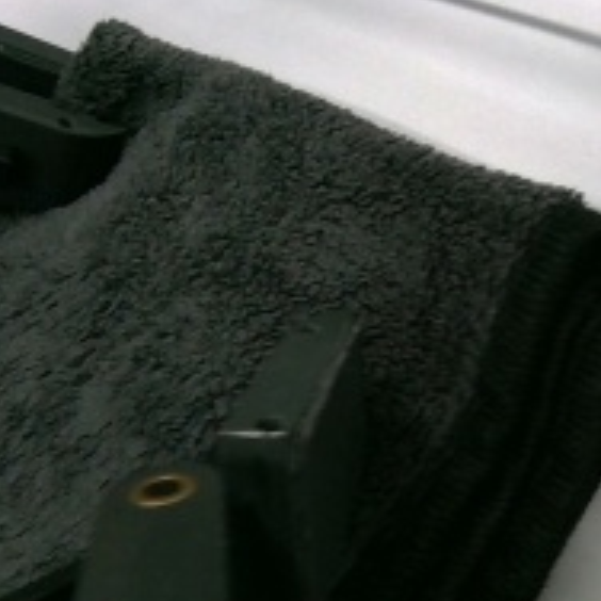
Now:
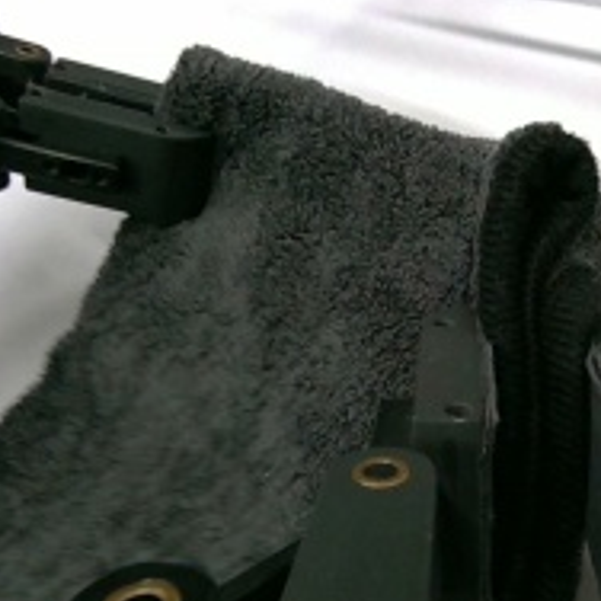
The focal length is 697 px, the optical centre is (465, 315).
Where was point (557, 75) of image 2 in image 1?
[460, 31]
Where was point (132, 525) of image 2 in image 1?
out of view
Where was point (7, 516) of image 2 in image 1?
out of view
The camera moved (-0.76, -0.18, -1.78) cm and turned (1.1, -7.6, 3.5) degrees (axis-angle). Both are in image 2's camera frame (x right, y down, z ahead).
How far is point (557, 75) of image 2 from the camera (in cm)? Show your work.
In image 1: (460, 31)
Lens distortion: small
Corrected for the turn = (460, 31) rotated by (-1.1, 7.6, -3.5) degrees = (536, 43)
Parallax in y = 43 - 75 = -32 px
Pixels from centre = 43 - 315 = -272 px
Depth = (focal length * move down - pixels from centre * move ahead) / parallax = (697 * (-0.18) - (-272) * (-1.78)) / (-32) = (-125.46 - 484.16) / (-32) = -609.62 / (-32) = 19.1 cm
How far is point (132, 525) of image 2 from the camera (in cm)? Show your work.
In image 1: out of view, so can't triangulate
Depth by eye: about 13.6 cm
